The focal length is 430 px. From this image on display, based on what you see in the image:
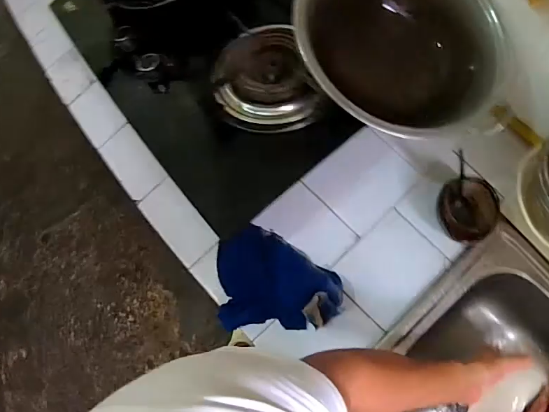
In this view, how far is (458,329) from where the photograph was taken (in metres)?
0.704

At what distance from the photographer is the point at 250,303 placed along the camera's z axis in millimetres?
644

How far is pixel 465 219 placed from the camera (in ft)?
1.985

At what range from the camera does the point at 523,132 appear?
648mm

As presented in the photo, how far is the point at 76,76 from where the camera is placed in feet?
2.666

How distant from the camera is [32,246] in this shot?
1.507 meters

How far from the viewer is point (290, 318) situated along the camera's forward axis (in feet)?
2.039

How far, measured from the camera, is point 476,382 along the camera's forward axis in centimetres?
46.1

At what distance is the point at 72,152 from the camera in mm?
1743
